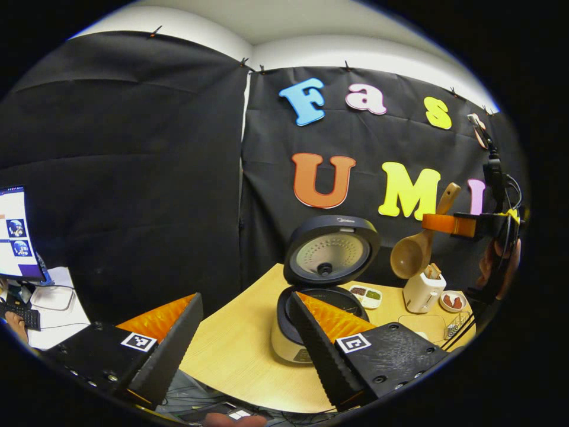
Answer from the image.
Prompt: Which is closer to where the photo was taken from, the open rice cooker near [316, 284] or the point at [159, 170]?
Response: the open rice cooker near [316, 284]

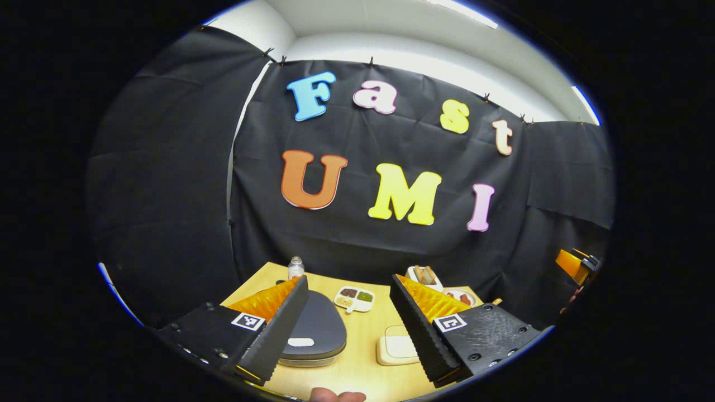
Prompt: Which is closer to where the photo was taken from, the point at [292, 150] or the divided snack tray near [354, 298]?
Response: the divided snack tray near [354, 298]

